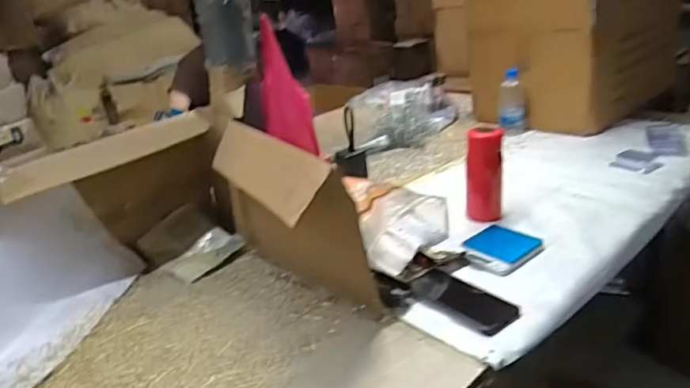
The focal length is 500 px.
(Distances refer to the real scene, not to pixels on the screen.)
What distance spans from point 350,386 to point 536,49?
3.841ft

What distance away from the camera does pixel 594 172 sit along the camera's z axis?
1.19 m

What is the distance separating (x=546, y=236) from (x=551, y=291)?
181 millimetres

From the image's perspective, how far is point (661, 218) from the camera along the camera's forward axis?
0.94 meters

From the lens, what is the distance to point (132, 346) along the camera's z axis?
75.1 centimetres

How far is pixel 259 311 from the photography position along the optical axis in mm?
791

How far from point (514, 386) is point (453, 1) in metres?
1.62

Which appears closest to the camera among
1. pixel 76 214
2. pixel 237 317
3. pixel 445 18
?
pixel 237 317

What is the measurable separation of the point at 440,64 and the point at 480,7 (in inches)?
31.38

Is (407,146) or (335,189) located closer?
(335,189)

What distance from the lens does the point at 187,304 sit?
0.83 m

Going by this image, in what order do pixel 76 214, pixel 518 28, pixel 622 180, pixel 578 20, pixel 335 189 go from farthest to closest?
pixel 518 28, pixel 578 20, pixel 622 180, pixel 76 214, pixel 335 189

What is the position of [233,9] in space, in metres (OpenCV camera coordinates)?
(-0.202, -0.335, 0.912)

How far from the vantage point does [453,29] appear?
2176 millimetres

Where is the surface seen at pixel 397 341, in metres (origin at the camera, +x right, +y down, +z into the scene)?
(0.071, 0.200, 0.680)

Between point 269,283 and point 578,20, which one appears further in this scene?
point 578,20

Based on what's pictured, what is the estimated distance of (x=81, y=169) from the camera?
0.86 metres

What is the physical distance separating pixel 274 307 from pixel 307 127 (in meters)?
0.39

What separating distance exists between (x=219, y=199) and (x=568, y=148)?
93.0cm

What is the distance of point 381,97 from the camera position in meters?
1.96

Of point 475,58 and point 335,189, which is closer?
point 335,189

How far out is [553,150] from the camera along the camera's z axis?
1353 millimetres

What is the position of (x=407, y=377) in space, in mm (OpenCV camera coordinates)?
(77, 226, 618)
